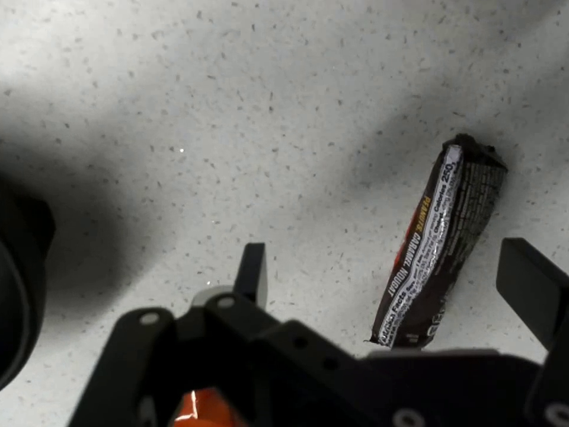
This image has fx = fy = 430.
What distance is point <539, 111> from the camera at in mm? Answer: 215 millimetres
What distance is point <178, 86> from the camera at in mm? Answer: 199 millimetres
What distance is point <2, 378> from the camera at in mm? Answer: 179 millimetres
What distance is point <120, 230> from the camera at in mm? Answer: 225 millimetres
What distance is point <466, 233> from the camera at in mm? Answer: 209 millimetres
